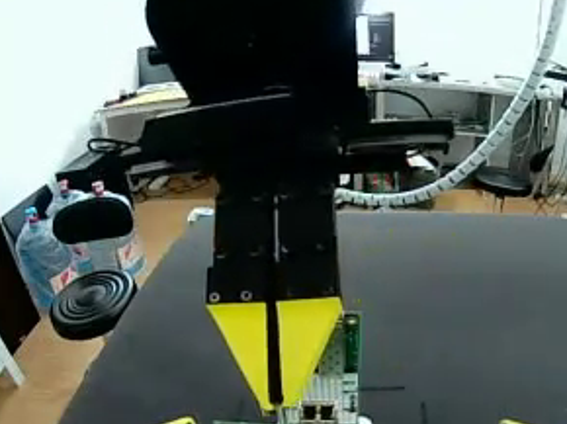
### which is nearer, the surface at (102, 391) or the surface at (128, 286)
The surface at (102, 391).

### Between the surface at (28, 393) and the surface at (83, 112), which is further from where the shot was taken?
The surface at (83, 112).

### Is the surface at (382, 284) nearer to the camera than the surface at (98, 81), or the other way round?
The surface at (382, 284).

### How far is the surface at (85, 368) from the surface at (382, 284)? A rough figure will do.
Approx. 1.4 meters.

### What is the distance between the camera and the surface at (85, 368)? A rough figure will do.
Approx. 1.4 meters.

